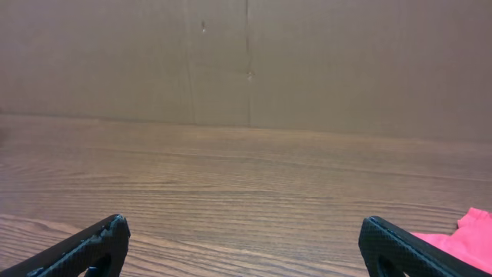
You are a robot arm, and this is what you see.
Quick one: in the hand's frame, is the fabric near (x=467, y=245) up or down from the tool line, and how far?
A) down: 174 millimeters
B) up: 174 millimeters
A
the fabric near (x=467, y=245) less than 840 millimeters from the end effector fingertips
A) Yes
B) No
A
